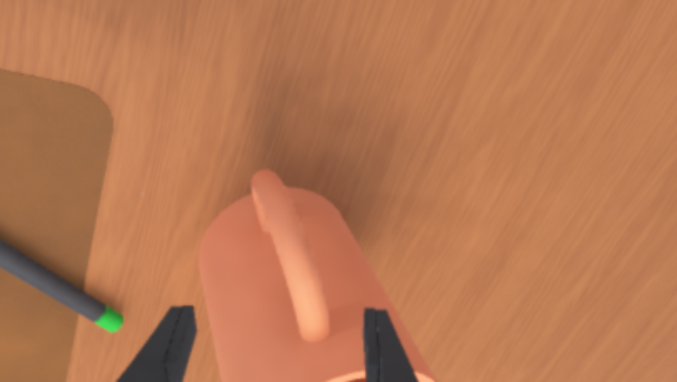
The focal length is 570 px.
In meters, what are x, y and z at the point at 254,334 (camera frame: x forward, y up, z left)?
(0.189, -0.048, 0.028)

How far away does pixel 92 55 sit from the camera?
197 millimetres

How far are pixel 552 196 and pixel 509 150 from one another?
0.047 metres

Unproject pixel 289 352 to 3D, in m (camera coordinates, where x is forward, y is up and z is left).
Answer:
(0.176, -0.051, 0.015)

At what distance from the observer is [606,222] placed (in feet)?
1.102

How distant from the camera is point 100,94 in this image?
0.672 ft

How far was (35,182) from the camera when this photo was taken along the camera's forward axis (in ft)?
0.700

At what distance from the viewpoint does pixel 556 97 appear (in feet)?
0.899

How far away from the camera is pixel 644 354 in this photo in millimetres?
436

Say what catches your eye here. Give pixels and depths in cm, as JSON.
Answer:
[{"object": "mug", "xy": [292, 359], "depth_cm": 17.3}]

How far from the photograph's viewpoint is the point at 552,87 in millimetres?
270

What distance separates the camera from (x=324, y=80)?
0.757 ft
